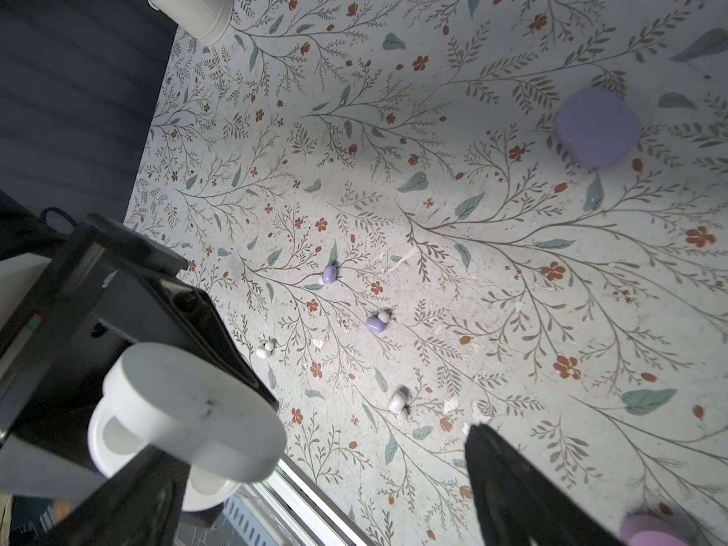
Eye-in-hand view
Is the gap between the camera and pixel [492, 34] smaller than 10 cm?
No
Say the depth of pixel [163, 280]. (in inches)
5.0
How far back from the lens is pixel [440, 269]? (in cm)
32.3
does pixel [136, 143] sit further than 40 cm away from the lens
Yes
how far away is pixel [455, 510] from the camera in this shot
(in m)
0.305
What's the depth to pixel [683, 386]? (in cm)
25.0
